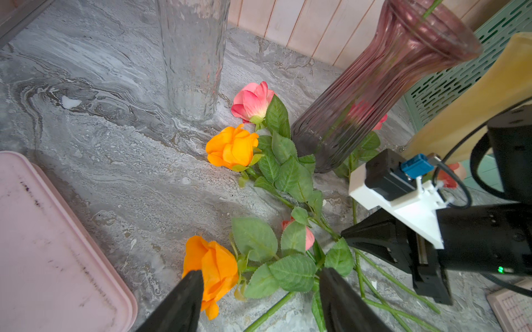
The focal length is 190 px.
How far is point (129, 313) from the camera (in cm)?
16.1
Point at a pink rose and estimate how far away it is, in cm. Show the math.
Location: (252, 100)
Edges: (236, 94), (267, 107)
Size in pixels = √((267 - 236)² + (107 - 94)²) = 34 px
Real size ≈ 5.2 cm
Depth = focal length · real size / size in pixels = 190 · 5.2 / 34 = 29.1 cm
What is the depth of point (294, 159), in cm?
26.2
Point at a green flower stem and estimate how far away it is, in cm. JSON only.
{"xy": [268, 314], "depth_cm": 20.3}
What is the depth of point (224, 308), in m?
0.204
